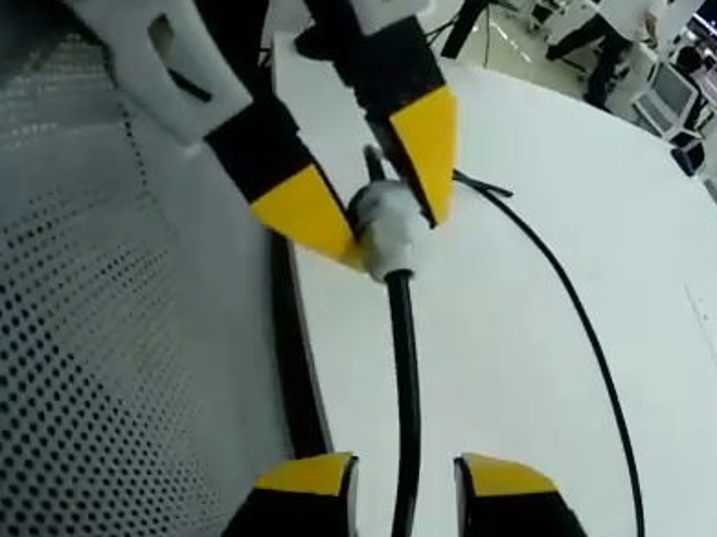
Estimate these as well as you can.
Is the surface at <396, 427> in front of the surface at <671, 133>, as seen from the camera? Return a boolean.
true
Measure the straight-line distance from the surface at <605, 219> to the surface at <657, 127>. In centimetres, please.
270.9
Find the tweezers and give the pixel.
tweezers not visible
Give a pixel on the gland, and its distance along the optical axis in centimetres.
<385, 219>, 11.5 cm
